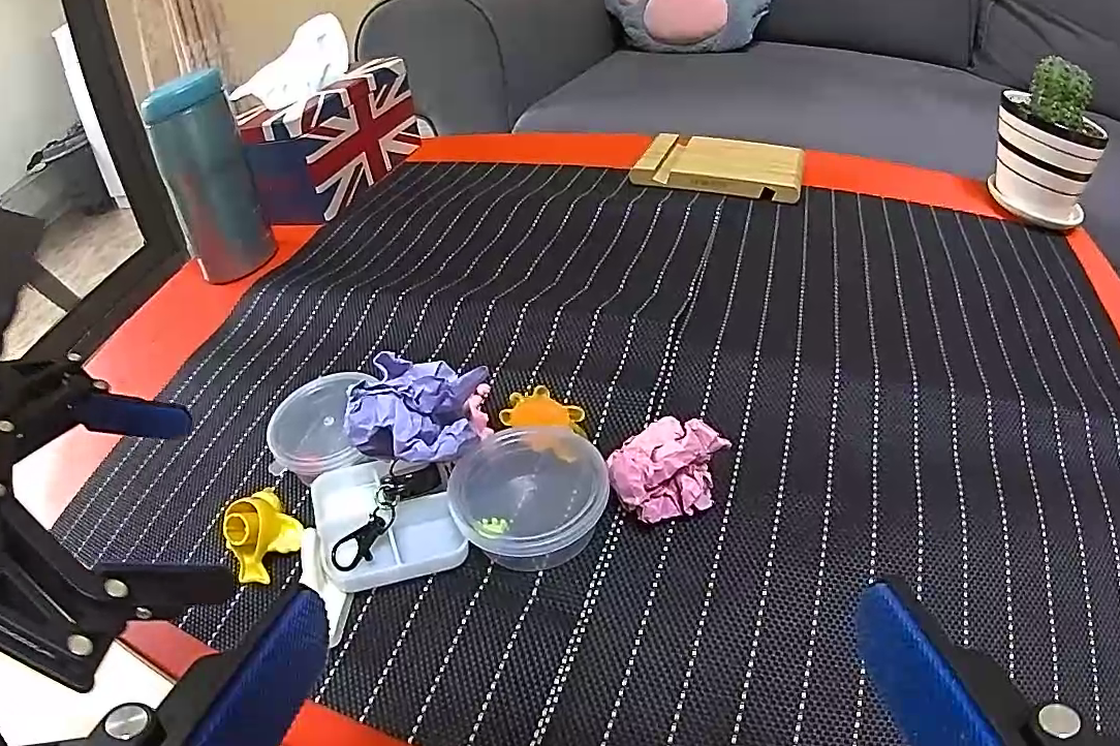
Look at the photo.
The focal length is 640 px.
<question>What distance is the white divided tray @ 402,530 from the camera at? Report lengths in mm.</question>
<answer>Approximately 233 mm.</answer>
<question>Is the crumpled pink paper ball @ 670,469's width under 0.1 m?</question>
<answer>Yes.</answer>
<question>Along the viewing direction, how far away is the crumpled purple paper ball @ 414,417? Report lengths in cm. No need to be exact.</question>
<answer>Approximately 23 cm.</answer>
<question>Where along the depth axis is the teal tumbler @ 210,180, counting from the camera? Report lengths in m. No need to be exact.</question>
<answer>Approximately 0.37 m.</answer>
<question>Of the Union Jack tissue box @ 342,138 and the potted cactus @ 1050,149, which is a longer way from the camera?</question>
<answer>The Union Jack tissue box.</answer>
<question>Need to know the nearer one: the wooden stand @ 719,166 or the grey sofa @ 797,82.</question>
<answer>The wooden stand.</answer>
